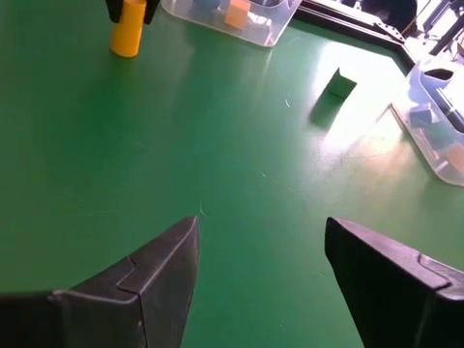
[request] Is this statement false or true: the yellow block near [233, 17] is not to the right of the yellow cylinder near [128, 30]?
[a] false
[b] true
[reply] [a]
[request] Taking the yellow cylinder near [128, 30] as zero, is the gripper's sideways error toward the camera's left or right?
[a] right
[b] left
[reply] [a]
